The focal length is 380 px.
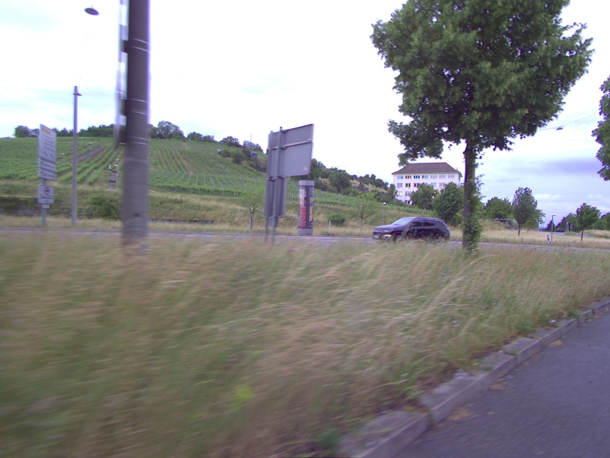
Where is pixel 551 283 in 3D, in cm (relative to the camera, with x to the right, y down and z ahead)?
(479, 102, 702)

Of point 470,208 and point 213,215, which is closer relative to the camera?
point 470,208

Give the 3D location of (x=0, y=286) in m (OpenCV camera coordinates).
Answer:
(-2.66, 0.49, 3.44)

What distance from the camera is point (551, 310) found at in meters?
6.18

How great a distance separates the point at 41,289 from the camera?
13.3 feet

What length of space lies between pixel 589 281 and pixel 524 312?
13.7 ft

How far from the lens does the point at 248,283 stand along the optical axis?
4.78 metres

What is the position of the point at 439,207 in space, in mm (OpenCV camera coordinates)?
(17966, -2713, 49245)

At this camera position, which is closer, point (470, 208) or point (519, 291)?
point (519, 291)

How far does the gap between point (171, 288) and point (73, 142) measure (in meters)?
34.3

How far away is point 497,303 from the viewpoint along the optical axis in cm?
552

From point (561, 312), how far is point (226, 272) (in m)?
5.65

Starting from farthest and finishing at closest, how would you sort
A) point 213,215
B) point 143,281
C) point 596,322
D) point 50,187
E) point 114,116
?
point 213,215 → point 50,187 → point 596,322 → point 114,116 → point 143,281

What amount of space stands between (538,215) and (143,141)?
83.6m

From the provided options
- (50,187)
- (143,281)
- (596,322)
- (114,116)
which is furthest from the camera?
(50,187)

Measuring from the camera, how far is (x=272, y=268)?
219 inches

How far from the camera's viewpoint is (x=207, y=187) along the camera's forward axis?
242 ft

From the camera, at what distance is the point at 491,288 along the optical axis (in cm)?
618

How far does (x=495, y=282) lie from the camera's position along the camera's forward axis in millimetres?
6903

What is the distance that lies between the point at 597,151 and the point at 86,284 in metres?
18.7

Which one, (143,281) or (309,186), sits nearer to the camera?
(143,281)

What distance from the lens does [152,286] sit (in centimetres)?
444

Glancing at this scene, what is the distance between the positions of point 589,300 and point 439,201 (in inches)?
1717
